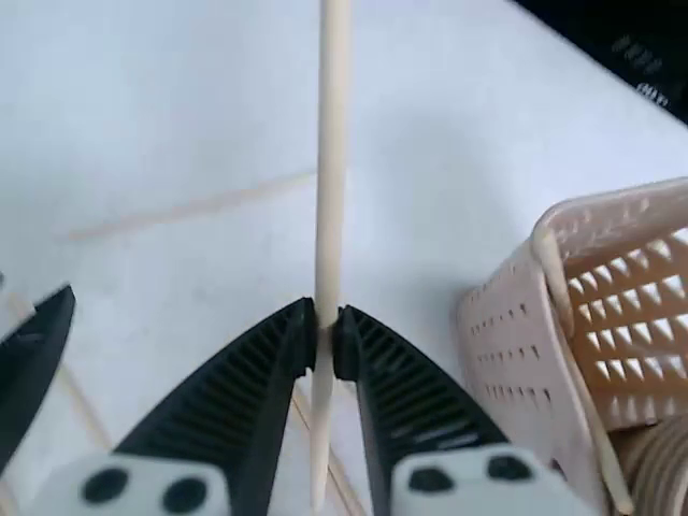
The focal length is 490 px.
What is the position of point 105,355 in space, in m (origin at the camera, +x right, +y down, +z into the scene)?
(-0.146, 0.066, 0.310)

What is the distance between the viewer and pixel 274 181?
360 mm

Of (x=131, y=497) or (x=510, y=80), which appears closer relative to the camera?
(x=131, y=497)

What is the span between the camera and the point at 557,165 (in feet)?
1.257

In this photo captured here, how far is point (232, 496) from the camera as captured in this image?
0.074m

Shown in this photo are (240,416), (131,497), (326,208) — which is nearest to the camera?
(131,497)

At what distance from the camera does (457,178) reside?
37.0cm

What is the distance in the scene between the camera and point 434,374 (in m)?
0.105

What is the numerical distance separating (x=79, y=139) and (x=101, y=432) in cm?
21.0

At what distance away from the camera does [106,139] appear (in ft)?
1.197

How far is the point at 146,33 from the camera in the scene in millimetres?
401

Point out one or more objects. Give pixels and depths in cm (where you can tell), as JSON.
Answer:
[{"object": "cream slotted basket", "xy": [581, 280]}, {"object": "wooden chopstick", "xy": [328, 161], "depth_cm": 11.9}]

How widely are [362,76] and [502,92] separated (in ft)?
0.383

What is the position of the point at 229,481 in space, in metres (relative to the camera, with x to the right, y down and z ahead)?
(-0.017, 0.036, 0.076)

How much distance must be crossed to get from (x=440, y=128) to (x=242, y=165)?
15.8 cm

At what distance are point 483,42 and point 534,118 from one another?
0.279 feet

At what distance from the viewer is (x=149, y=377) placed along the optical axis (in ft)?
1.006

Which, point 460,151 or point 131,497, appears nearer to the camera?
point 131,497
